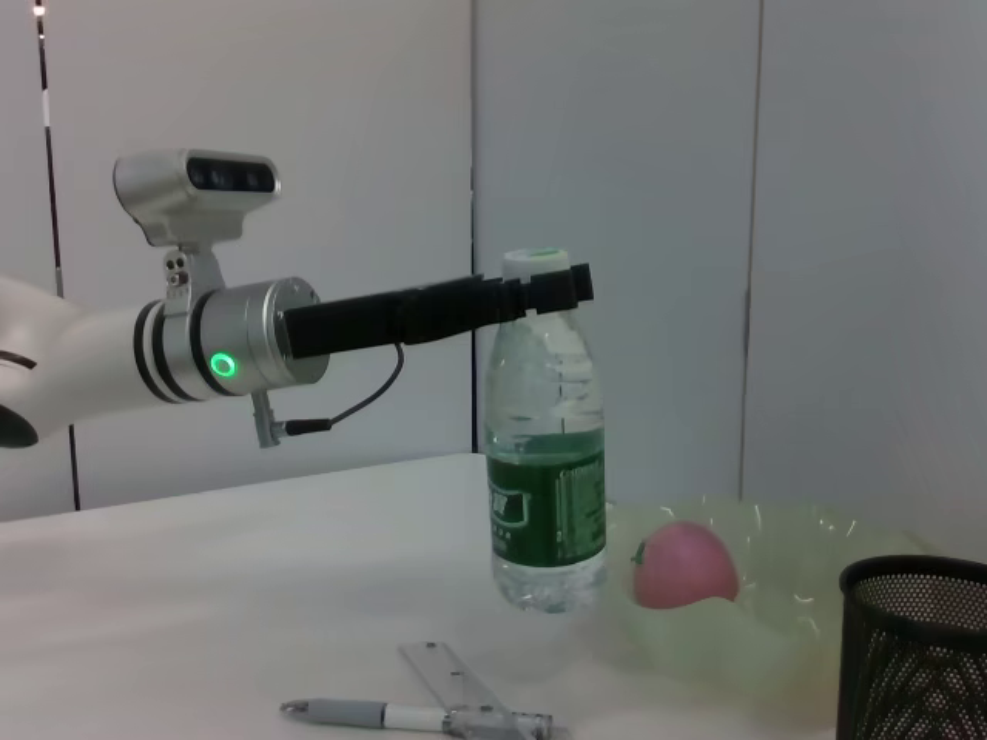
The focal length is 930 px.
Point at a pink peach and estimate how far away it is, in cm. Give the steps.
Location: (685, 563)
Edge pixels: (639, 565), (733, 565)
Size in the image = 733 - 639 = 94 px
Actual size: about 5.8 cm
Depth = focal length * actual size / size in the image = 930 * 5.8 / 94 = 57.4 cm
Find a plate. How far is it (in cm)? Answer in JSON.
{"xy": [781, 615], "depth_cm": 60.8}
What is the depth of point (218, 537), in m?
0.769
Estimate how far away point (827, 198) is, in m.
0.623
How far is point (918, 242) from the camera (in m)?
0.571
